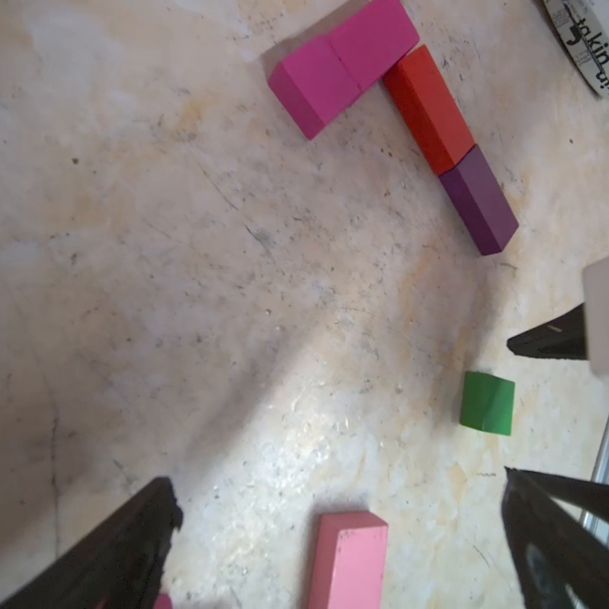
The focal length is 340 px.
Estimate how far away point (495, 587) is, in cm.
20.9
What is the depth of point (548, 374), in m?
0.257
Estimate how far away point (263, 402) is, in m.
0.142
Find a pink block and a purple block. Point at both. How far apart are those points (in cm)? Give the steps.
Pink block: pixel (353, 536), depth: about 14.3 cm
Purple block: pixel (471, 187), depth: about 20.4 cm
Difference in the image plane: about 17.3 cm
Depth difference = 20.4 - 14.3 = 6.1 cm
Distance = sqrt(difference in the image plane^2 + depth difference^2) = sqrt(17.3^2 + 6.1^2) = 18.3 cm
